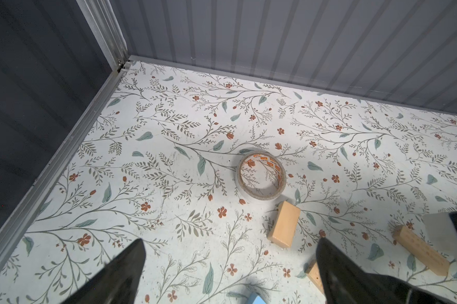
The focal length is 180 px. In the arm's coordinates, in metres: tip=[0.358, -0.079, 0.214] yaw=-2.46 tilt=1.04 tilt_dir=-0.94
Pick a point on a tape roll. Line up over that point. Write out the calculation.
Tape roll: pixel (260, 172)
Spot straight below the gripper: (217, 262)
Error right in the picture: about 0.080 m
Error up in the picture: about 0.140 m
Picture right, in the arm's axes = (cos(yaw), sin(yaw)) = (cos(-2.46), sin(-2.46)) = (-0.777, -0.630)
Picture up, in the arm's axes = (-sin(yaw), cos(yaw)) = (0.630, -0.777)
Move = error right * picture right + error up * picture up = 0.080 * (-0.777, -0.630) + 0.140 * (0.630, -0.777) = (0.026, -0.159) m
Target = tip + move = (0.358, -0.079) + (0.026, -0.159) = (0.384, -0.238) m
Distance to move = sqrt(0.026^2 + (-0.159)^2) = 0.161 m
Lined up to begin with (within 0.02 m)? 0.161 >= 0.02, so no
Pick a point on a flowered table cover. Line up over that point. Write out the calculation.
Flowered table cover: pixel (379, 164)
Spot straight below the gripper: (217, 262)
Error right in the picture: about 0.348 m
Error up in the picture: about 0.167 m
Picture right, in the arm's axes = (cos(yaw), sin(yaw)) = (cos(-2.46), sin(-2.46)) = (-0.777, -0.630)
Picture up, in the arm's axes = (-sin(yaw), cos(yaw)) = (0.630, -0.777)
Move = error right * picture right + error up * picture up = 0.348 * (-0.777, -0.630) + 0.167 * (0.630, -0.777) = (-0.165, -0.349) m
Target = tip + move = (0.358, -0.079) + (-0.165, -0.349) = (0.193, -0.428) m
Distance to move = sqrt((-0.165)^2 + (-0.349)^2) = 0.386 m
Lined up to begin with (within 0.02 m)? 0.386 >= 0.02, so no
